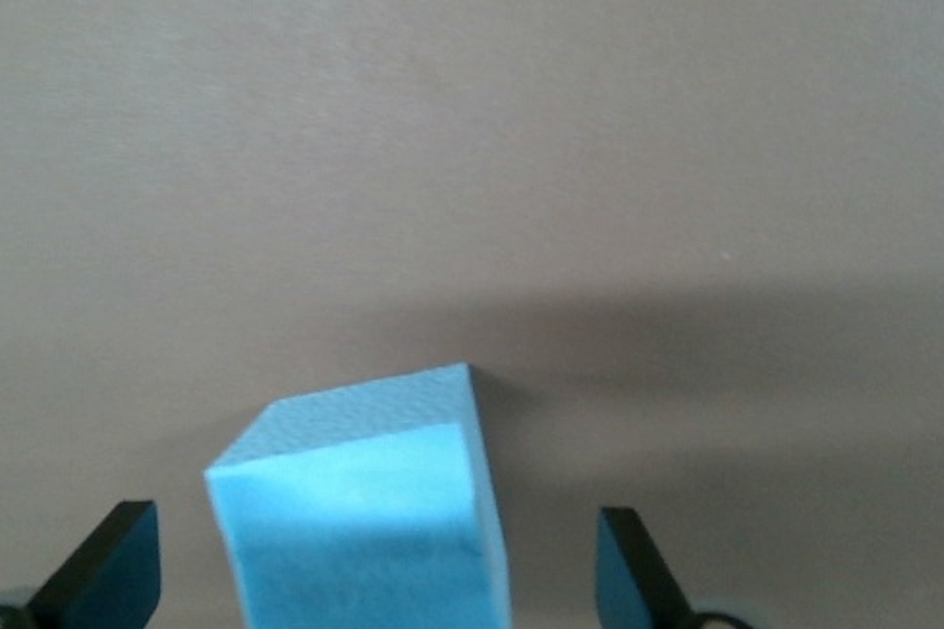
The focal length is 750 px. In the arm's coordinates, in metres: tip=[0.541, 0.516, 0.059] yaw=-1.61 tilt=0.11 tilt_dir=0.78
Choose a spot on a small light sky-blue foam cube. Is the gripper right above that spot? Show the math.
Small light sky-blue foam cube: pixel (354, 496)
Spot straight below the gripper: (384, 521)
Gap right in the picture ≈ -0.003 m
Gap up in the picture ≈ 0.012 m
Picture right, in the arm's axes = (cos(yaw), sin(yaw)) = (cos(-1.61), sin(-1.61)) = (-0.039, -0.999)
Picture up, in the arm's axes = (-sin(yaw), cos(yaw)) = (0.999, -0.039)
Move = gap right × picture right + gap up × picture up = -0.003 × (-0.039, -0.999) + 0.012 × (0.999, -0.039) = (0.012, 0.003) m
Target = tip + move = (0.541, 0.516) + (0.012, 0.003) = (0.553, 0.519) m
Distance to move = √(0.012² + 0.003²) = 0.012 m
Lined up (within 0.02 m)? 0.012 < 0.02, so yes
